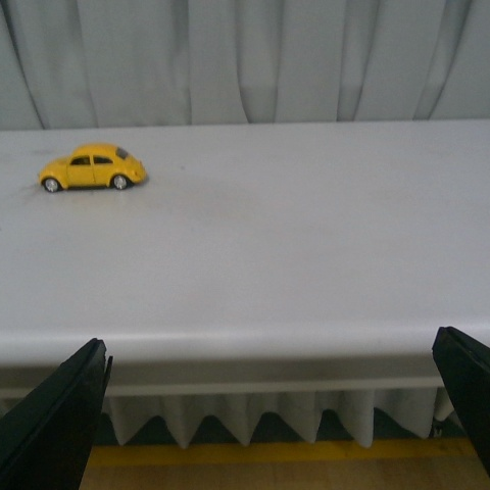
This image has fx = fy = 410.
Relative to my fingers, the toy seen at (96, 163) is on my left.
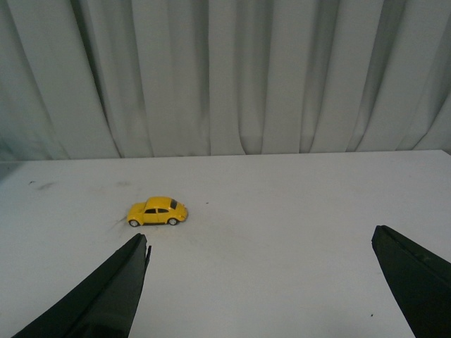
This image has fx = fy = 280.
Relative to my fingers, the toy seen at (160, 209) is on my left.
